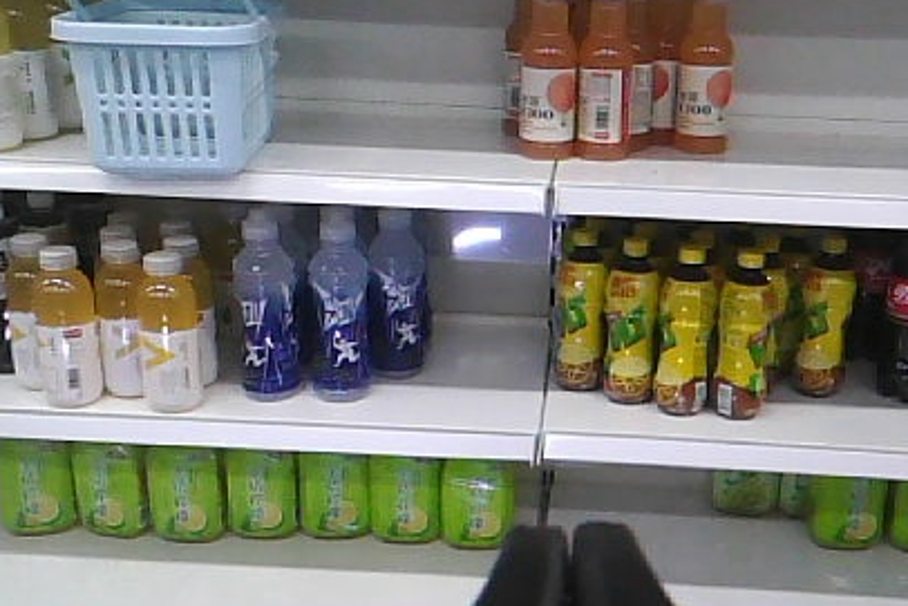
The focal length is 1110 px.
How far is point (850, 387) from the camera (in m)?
1.269
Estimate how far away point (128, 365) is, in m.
1.325
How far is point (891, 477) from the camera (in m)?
1.147
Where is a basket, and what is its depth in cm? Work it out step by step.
Pixel: (173, 72)
Edges: (72, 70), (273, 70)
Span in the image = 273 - 72 = 201 px
True span ≈ 20.9 cm
Distance from the camera = focal length · true span / span in the image = 1110 · 20.9 / 201 = 115.4 cm
